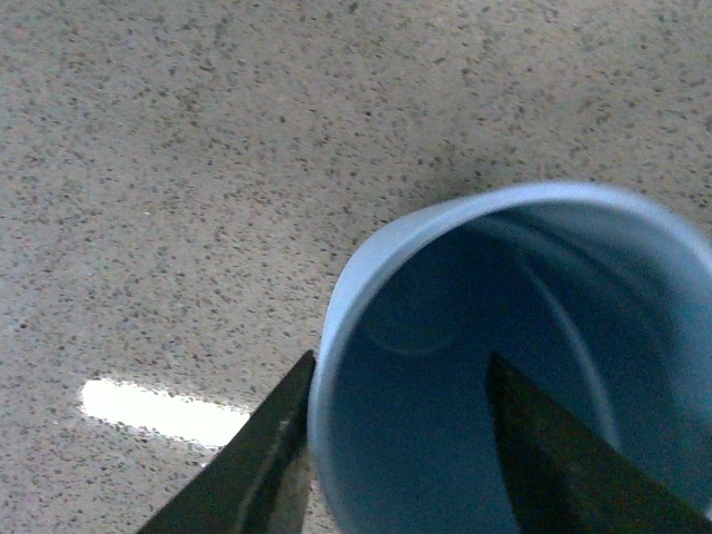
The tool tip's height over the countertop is 3 inches.
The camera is 7 inches above the countertop.
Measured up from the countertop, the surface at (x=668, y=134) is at 0 inches.
